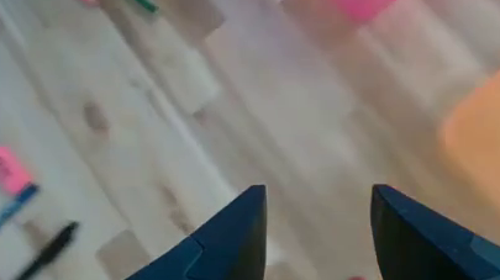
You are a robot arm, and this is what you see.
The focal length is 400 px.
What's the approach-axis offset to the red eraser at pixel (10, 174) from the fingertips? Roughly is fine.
Roughly 24cm ahead of the tips.
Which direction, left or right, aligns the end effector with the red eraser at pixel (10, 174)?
For the red eraser at pixel (10, 174), it's left.
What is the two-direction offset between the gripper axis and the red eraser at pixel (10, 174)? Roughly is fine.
Move 27cm to the left and 11cm down.
